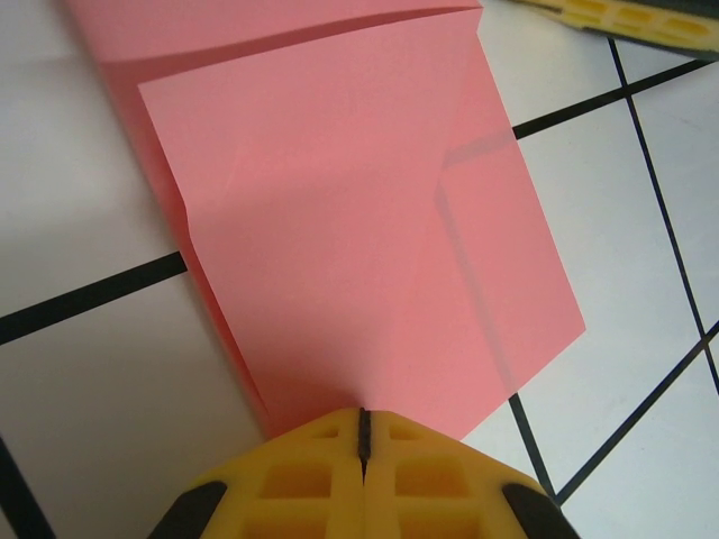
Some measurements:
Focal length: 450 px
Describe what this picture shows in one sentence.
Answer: A folded pink sheet lies on a white surface marked with black lines, with the tips of a yellow gripper at the bottom edge.
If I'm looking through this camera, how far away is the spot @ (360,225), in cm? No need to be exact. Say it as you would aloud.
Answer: ten centimetres
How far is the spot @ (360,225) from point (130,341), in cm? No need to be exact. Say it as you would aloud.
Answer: five centimetres
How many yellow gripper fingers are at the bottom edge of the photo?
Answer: Two fingers
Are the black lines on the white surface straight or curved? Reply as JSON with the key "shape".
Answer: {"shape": "straight"}
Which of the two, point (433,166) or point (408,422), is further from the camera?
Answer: point (433,166)
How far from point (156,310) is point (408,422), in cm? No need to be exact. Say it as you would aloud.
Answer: five centimetres
